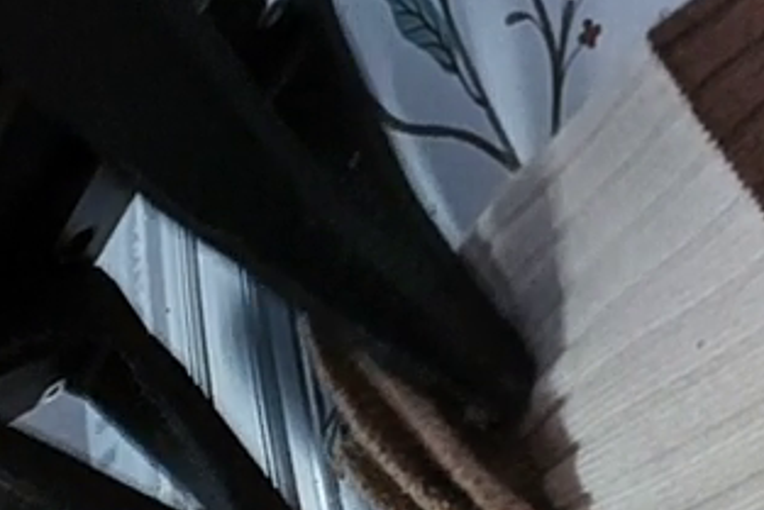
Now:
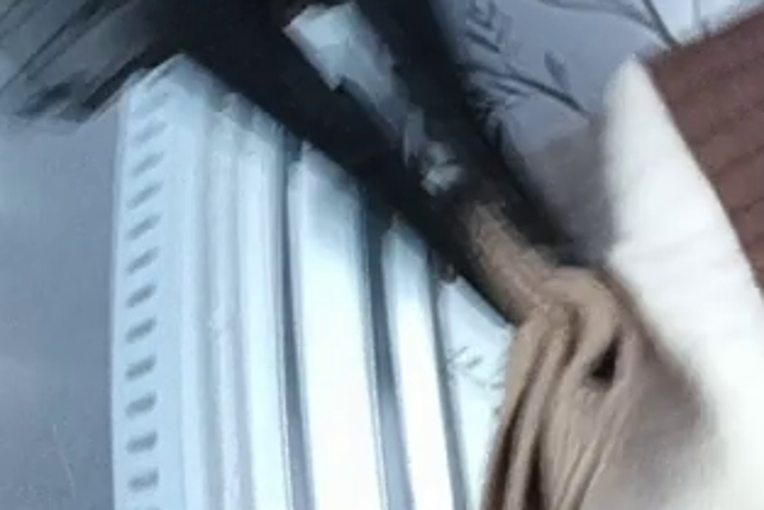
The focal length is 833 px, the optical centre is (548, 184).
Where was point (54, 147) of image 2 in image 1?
hidden
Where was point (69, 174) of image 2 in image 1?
hidden
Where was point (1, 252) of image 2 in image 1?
hidden
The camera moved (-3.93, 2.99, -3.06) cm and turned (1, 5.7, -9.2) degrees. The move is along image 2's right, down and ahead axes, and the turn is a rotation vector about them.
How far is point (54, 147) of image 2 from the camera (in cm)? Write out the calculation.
Match in image 1: hidden, so can't triangulate
Estimated depth ~ 30.3 cm
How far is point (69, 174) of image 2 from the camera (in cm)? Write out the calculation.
Match in image 1: hidden, so can't triangulate
Estimated depth ~ 28.7 cm
